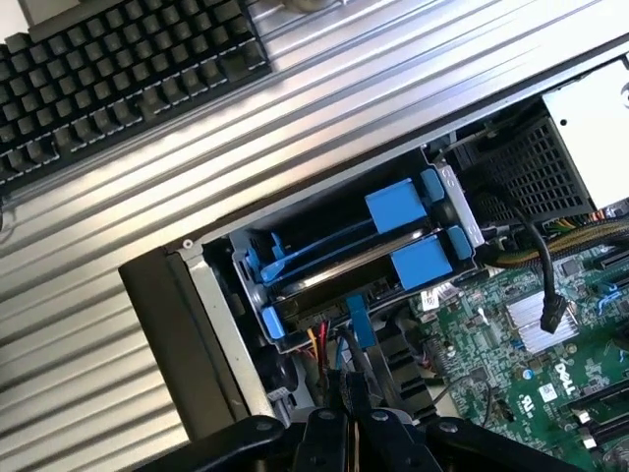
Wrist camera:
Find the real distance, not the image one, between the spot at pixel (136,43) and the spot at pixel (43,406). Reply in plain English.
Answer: The distance separating the spot at pixel (136,43) and the spot at pixel (43,406) is roughly 35.7 cm.
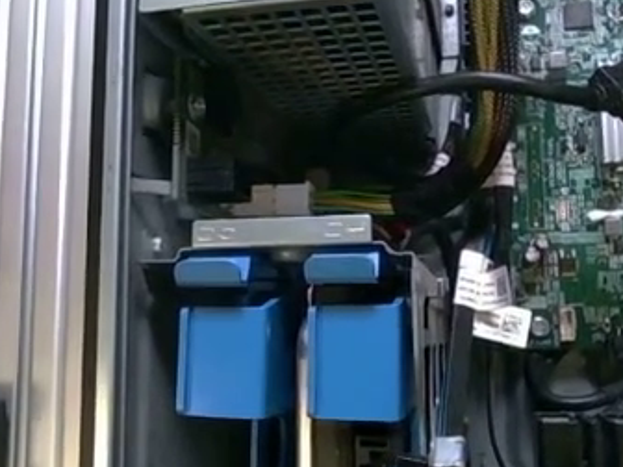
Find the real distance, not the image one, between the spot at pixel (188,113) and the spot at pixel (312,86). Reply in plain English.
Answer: The distance separating the spot at pixel (188,113) and the spot at pixel (312,86) is roughly 4.5 cm.
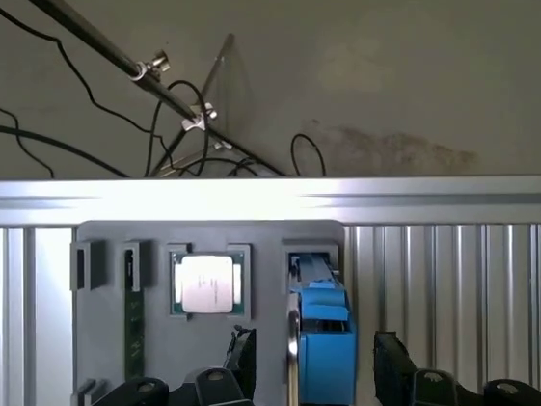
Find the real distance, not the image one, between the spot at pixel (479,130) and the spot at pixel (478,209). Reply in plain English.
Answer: The distance separating the spot at pixel (479,130) and the spot at pixel (478,209) is roughly 95.9 cm.
